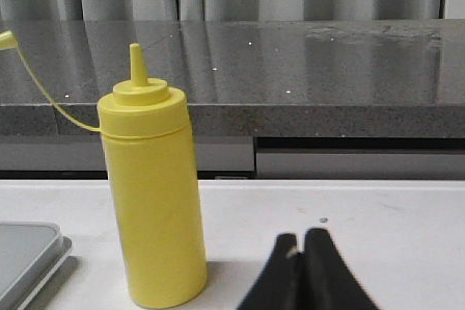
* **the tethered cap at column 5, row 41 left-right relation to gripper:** left
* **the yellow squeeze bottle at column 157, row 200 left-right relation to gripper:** left
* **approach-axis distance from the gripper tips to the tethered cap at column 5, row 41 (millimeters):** 211
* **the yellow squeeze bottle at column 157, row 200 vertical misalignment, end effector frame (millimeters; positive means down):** 104
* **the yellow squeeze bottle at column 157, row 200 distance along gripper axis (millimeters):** 225
